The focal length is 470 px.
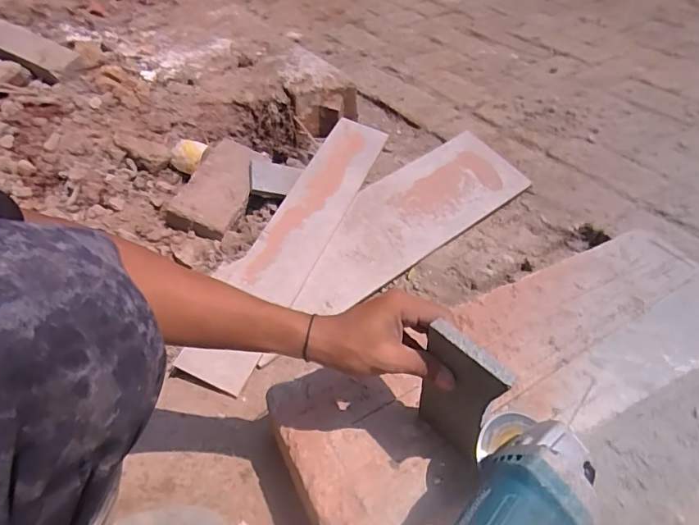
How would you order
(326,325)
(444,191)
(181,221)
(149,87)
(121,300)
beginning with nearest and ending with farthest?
(121,300) < (326,325) < (181,221) < (444,191) < (149,87)

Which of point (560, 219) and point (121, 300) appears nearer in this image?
point (121, 300)

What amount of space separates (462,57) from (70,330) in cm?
141.6

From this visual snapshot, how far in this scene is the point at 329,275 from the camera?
0.755m

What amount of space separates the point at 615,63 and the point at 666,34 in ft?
0.750

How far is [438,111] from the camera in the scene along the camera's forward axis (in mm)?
1144

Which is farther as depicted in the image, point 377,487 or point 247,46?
point 247,46

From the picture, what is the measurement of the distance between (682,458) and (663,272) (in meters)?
0.234

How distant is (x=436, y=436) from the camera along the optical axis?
479mm

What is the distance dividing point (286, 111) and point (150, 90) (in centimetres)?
29.7

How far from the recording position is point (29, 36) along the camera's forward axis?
1.023 metres

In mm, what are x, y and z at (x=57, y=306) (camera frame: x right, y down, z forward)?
(-107, 16, 170)

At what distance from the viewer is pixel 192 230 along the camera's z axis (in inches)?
31.31

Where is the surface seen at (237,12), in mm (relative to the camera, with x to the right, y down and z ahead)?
(-335, -741, 1399)

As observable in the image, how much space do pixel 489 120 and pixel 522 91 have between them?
187 mm

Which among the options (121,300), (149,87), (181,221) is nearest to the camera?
(121,300)

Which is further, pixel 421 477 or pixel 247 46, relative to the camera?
pixel 247 46

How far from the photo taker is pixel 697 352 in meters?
0.550

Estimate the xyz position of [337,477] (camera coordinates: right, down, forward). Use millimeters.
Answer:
(-12, 204, 451)

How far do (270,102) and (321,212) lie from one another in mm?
339

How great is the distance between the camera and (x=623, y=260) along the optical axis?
670mm

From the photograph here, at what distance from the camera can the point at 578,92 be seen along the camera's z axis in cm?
122.4

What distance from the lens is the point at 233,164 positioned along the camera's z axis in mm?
877
